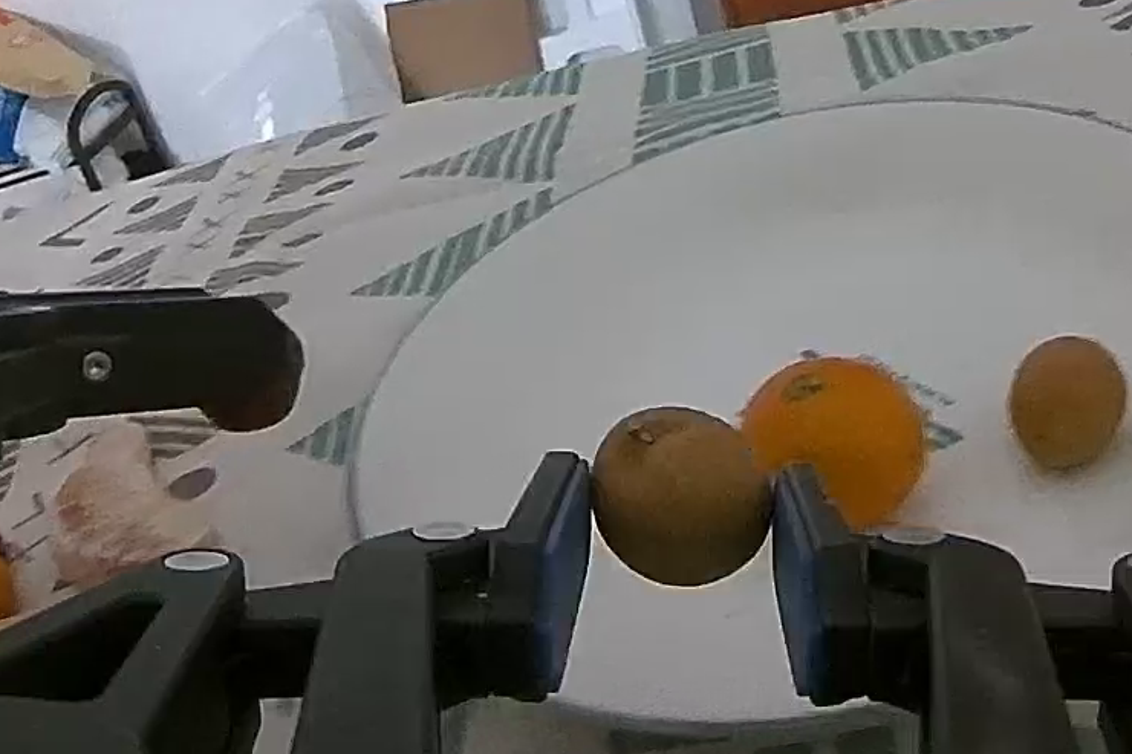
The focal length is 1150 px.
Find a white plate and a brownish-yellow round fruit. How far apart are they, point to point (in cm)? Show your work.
White plate: pixel (924, 239), depth ≈ 30.0 cm
Brownish-yellow round fruit: pixel (676, 473), depth ≈ 12.8 cm
Offset in the image plane ≈ 6.8 cm
Depth offset = 30.0 - 12.8 = 17.2 cm
Distance = sqrt(offset in the image plane^2 + depth offset^2) = sqrt(6.8^2 + 17.2^2) = 18.5 cm
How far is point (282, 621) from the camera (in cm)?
8.6
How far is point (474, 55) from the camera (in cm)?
175.0
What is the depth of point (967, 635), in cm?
7.9
